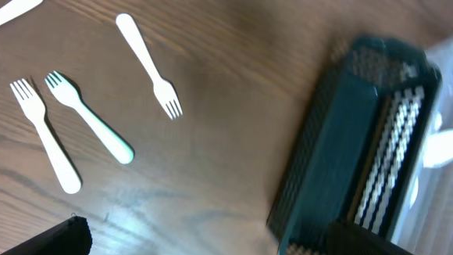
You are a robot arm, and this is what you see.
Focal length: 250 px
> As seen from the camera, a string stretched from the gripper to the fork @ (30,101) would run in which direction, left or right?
left
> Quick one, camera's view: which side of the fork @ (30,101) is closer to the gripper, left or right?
right
